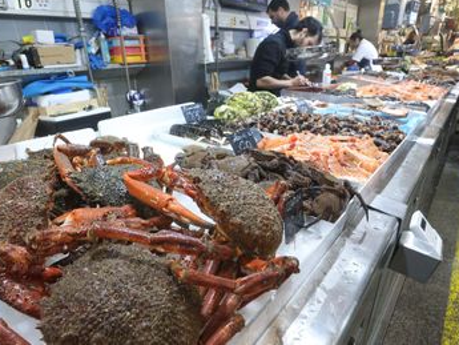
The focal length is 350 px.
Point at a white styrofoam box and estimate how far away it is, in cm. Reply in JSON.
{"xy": [63, 97], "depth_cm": 177.9}
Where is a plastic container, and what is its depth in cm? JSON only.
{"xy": [131, 49], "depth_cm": 219.6}
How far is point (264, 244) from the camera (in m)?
0.636
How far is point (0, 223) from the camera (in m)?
0.645
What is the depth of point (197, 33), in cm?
237.3
